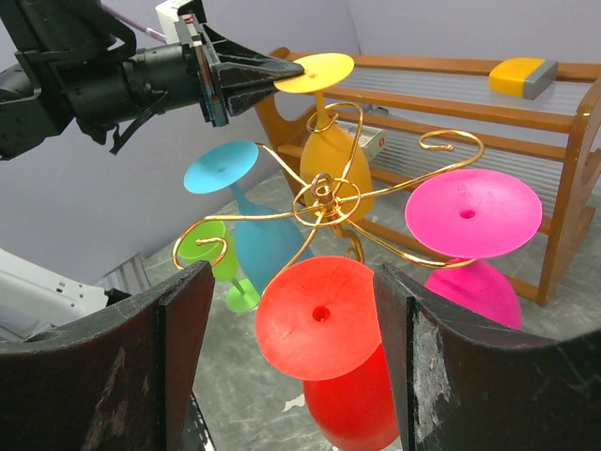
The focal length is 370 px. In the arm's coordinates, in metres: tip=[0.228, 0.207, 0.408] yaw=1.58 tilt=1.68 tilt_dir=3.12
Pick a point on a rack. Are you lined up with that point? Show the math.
Rack: pixel (566, 225)
Spot straight below the gripper: (339, 342)
Gap right in the image ≈ 0.221 m
Gap up in the image ≈ 0.189 m
Image right, in the arm's axes = (cos(yaw), sin(yaw)) = (cos(1.58), sin(1.58)) = (-0.009, 1.000)
Image up, in the arm's axes = (-sin(yaw), cos(yaw)) = (-1.000, -0.009)
Move = gap right × image right + gap up × image up = 0.221 × (-0.009, 1.000) + 0.189 × (-1.000, -0.009) = (-0.191, 0.219) m
New position = tip + move = (0.228, 0.207) + (-0.191, 0.219) = (0.037, 0.426) m
Distance to move = √((-0.191)² + 0.219²) = 0.291 m
Lined up (within 0.02 m)? 0.291 ≥ 0.02, so no
